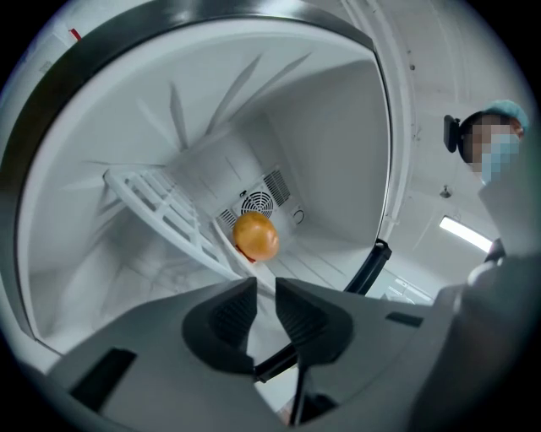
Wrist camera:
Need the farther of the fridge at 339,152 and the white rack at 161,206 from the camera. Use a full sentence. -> Ranking the fridge at 339,152 and the white rack at 161,206 by depth, the farther comes out as the fridge.
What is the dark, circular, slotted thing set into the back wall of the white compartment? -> A fan or vent grille
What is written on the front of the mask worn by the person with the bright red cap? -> The person's head covering is actually light blue-green, not bright red, and no writing can be made out on the mask.
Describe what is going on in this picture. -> A gripper's camera looks into a white, fridge-like compartment with a slatted rack and a round orange item near the back. On the right, a person wearing a head covering and a face mask stands in a bright white room with a ceiling light.
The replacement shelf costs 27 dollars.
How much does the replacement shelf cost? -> The replacement shelf costs 27 dollars.
